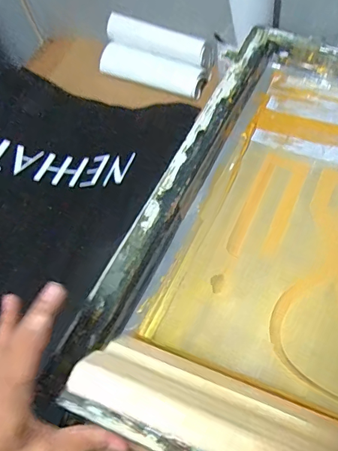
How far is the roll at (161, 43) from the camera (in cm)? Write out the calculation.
Opposite edges: (106, 25), (216, 58)
Actual size ≈ 25.5 cm
Size in pixels = √((216 - 106)² + (58 - 25)²) = 115 px
Focal length ≈ 430 px
Depth = focal length · actual size / size in pixels = 430 · 25.5 / 115 = 95.3 cm
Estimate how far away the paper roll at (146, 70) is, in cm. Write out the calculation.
Opposite edges: (100, 56), (202, 85)
Actual size ≈ 23.8 cm
Size in pixels = √((202 - 100)² + (85 - 56)²) = 106 px
Depth = focal length · actual size / size in pixels = 430 · 23.8 / 106 = 96.5 cm
